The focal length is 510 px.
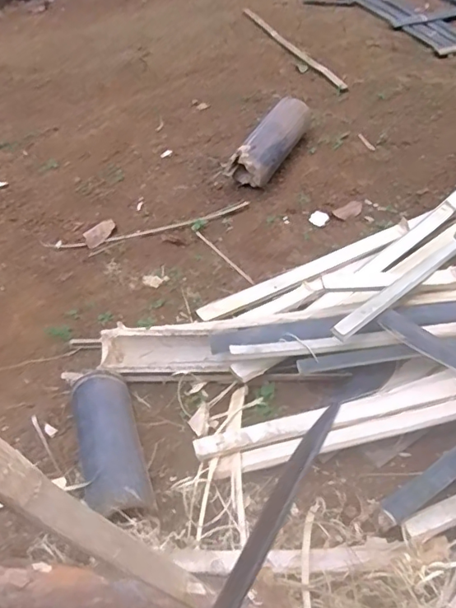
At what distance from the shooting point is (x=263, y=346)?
0.83 meters

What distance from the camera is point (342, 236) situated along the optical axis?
1164 mm

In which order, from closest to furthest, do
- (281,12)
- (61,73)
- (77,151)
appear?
1. (77,151)
2. (61,73)
3. (281,12)

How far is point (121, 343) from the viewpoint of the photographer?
0.91 metres

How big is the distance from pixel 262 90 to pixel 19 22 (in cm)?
117.5

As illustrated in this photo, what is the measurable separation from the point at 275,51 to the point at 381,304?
1.35 metres

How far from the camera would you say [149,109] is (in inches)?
61.49

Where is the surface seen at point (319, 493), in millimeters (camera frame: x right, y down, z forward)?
(136, 280, 760)

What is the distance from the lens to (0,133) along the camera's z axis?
1508mm

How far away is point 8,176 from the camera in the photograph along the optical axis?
136.6cm

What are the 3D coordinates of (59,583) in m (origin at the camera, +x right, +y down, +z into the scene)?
(-0.200, 0.332, 0.610)

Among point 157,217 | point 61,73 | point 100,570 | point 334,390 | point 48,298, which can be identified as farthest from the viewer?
point 61,73

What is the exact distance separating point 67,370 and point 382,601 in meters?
0.61

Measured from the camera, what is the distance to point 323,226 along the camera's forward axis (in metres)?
1.19

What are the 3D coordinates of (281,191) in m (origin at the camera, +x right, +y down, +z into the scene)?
(0.131, -0.277, 1.264)

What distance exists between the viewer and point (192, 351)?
916mm

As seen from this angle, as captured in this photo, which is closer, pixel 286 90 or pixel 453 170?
pixel 453 170

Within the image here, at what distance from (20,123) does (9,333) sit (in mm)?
832

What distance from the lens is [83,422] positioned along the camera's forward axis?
0.78 meters

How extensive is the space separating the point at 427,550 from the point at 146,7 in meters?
2.23

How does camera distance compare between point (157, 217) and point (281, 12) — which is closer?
point (157, 217)

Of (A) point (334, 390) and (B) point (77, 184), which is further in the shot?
(B) point (77, 184)

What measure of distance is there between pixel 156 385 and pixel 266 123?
0.74m
